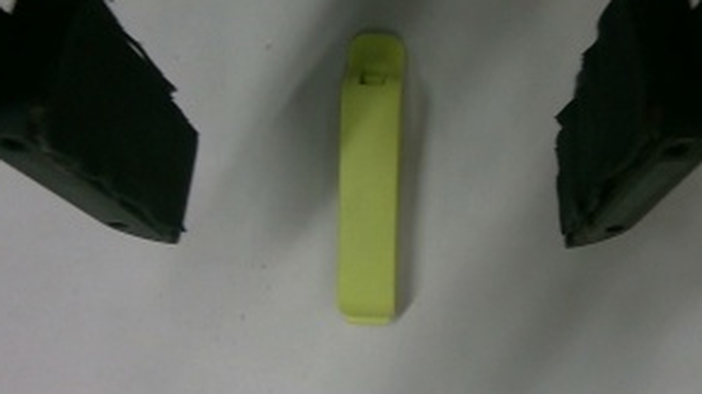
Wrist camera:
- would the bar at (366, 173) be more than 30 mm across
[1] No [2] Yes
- 1
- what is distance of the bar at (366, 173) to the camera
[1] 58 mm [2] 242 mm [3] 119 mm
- 3
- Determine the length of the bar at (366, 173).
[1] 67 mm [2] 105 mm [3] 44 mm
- 1
